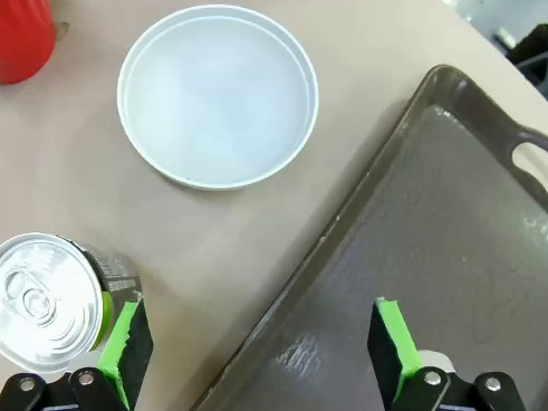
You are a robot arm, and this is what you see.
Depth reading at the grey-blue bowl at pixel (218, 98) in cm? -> 26.3
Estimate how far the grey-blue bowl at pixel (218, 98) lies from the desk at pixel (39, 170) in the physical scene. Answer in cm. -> 13.0
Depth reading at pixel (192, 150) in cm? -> 25.6
